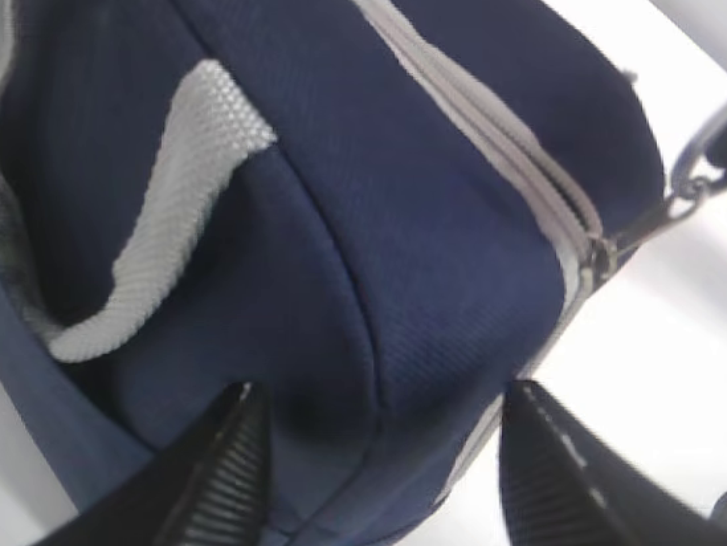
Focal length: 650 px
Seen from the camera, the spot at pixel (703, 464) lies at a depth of 42.9 centimeters.
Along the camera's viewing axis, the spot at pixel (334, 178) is 9.9 centimeters out.
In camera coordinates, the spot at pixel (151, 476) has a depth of 8.6 centimeters.
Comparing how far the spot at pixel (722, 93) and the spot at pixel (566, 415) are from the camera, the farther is the spot at pixel (722, 93).
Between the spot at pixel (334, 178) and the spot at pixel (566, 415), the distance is 5.1 centimeters.
